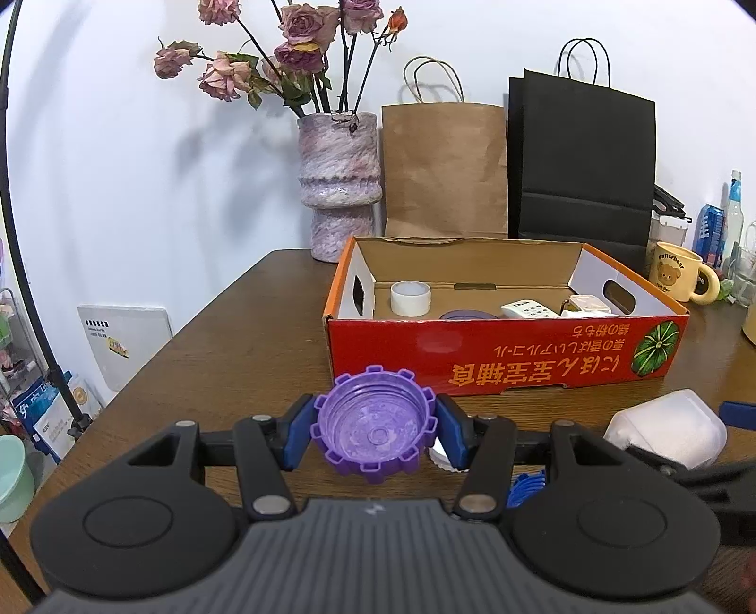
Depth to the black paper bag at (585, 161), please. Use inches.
Around 17.1 in.
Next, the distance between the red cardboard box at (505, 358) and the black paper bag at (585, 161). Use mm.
Around 399 mm.
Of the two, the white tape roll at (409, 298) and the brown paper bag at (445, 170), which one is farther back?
The brown paper bag.
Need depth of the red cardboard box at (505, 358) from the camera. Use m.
Around 0.241 m.
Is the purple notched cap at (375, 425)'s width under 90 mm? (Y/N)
Y.
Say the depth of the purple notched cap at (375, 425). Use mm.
Around 139 mm.
